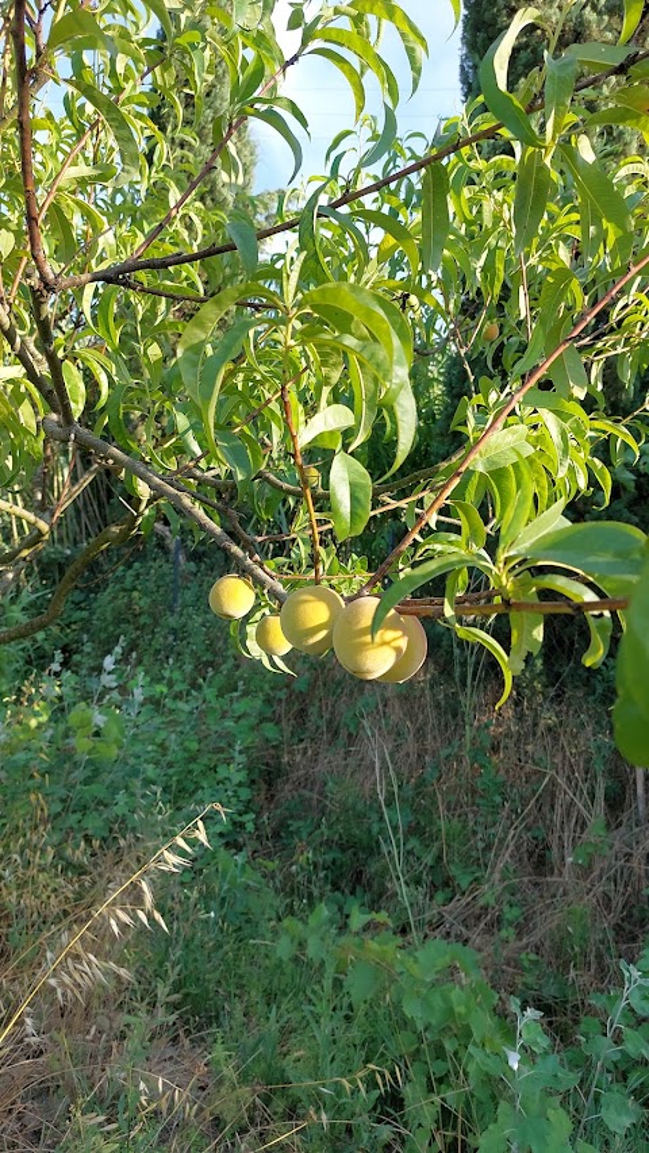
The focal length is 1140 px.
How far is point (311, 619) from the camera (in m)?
0.815
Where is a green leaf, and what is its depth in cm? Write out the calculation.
Pixel: (499, 81)
Endpoints: (517, 12), (517, 139)
Size in the image = 139 - 12 = 127 px
Real size ≈ 8.5 cm
Distance = focal length * real size / size in the image = 1140 * 8.5 / 127 = 76.3 cm
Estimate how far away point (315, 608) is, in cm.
81.7
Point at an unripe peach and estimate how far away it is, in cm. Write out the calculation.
Pixel: (363, 641)
Endpoints: (358, 598), (376, 677)
Size in the image = sqrt((376 - 358)^2 + (677 - 598)^2) = 81 px
Real size ≈ 5.6 cm
Distance = focal length * real size / size in the image = 1140 * 5.6 / 81 = 78.8 cm
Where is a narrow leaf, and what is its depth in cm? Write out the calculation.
Pixel: (434, 215)
Endpoints: (433, 271), (437, 164)
Size in the image = sqrt((437 - 433)^2 + (271 - 164)^2) = 107 px
Real size ≈ 8.4 cm
Distance = focal length * real size / size in the image = 1140 * 8.4 / 107 = 89.5 cm
